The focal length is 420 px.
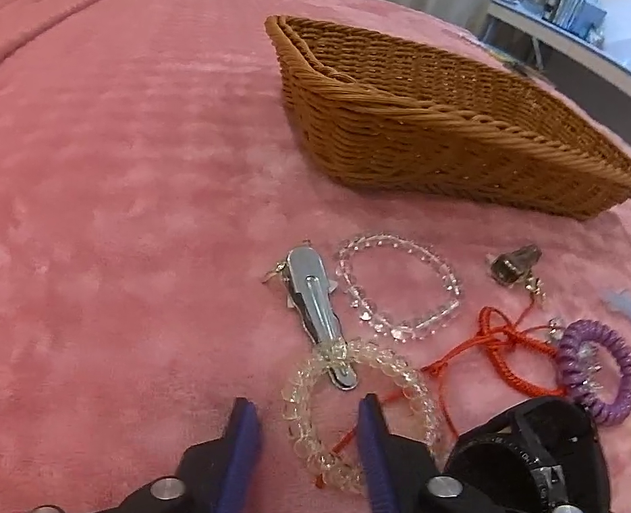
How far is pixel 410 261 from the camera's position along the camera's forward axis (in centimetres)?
19.0

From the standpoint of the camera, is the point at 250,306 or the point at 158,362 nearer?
the point at 158,362

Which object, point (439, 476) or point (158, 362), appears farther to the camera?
point (158, 362)

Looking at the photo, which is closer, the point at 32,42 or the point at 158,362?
the point at 158,362

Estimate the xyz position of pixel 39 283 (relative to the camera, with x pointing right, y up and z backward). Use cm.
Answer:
(-10.5, -0.7, -13.4)

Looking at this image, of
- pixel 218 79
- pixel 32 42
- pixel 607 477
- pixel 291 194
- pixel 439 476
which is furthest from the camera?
pixel 32 42

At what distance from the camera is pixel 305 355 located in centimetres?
13.8

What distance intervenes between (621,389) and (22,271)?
269 mm

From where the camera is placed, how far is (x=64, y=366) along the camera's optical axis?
0.369ft

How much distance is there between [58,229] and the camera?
0.157 metres

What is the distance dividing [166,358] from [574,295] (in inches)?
8.46

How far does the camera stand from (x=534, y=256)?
21.9 centimetres

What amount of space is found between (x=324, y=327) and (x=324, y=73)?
0.374ft

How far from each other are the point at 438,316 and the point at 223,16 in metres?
0.572

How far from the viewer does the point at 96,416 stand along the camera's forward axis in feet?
0.339

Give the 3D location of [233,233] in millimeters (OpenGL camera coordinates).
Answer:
(-35, 10, -178)

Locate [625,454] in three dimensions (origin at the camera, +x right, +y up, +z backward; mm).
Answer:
(139, -82, -130)

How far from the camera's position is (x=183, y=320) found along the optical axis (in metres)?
0.138

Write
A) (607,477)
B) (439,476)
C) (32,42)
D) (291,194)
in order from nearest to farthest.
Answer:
(439,476) → (607,477) → (291,194) → (32,42)

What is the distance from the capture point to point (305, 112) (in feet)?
0.712

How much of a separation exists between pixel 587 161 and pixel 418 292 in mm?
144

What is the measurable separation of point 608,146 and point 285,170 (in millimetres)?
285

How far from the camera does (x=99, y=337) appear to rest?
12.4 centimetres
